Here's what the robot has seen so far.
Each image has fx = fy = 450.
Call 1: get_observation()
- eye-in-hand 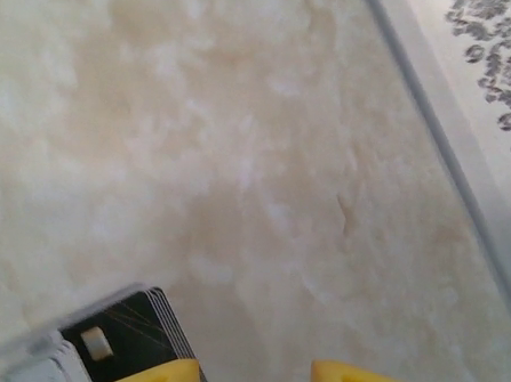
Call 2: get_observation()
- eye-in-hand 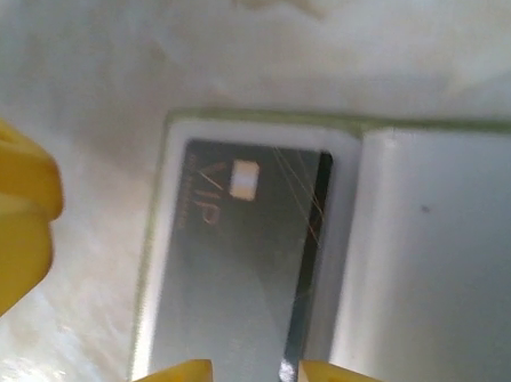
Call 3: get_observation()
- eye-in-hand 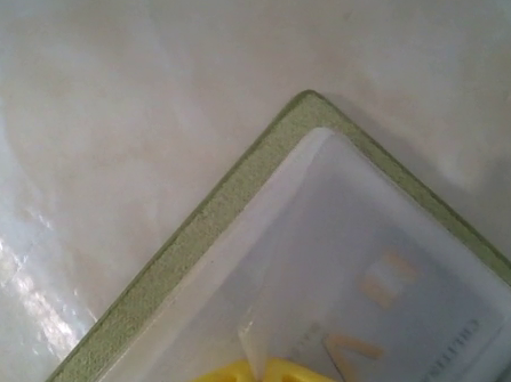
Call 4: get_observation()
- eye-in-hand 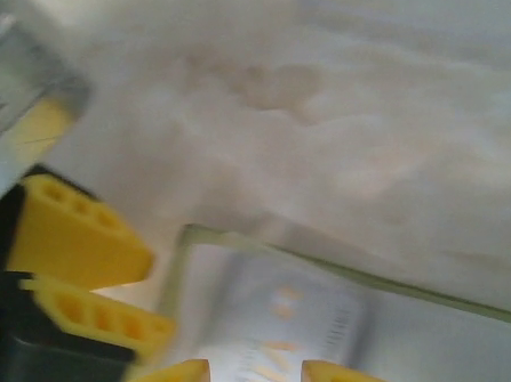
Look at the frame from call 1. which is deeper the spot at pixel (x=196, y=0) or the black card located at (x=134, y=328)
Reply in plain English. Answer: Looks like the spot at pixel (x=196, y=0).
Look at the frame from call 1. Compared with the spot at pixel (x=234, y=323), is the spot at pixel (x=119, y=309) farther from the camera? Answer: No.
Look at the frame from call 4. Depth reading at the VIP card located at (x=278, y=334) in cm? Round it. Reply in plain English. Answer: Around 17cm.
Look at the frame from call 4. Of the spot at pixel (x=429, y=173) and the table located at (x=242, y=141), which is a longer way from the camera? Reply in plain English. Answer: The table located at (x=242, y=141) is more distant.
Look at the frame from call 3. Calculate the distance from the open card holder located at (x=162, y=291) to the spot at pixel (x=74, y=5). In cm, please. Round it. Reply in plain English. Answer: It's about 7cm.
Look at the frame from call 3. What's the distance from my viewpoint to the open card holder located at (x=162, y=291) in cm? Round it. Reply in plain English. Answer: I'd estimate 10cm.
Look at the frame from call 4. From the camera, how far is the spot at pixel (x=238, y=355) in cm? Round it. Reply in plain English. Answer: Its depth is about 17cm.
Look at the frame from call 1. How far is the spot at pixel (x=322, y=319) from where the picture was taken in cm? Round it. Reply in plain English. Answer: 27cm or so.
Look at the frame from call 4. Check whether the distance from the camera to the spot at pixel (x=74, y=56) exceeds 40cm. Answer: No.
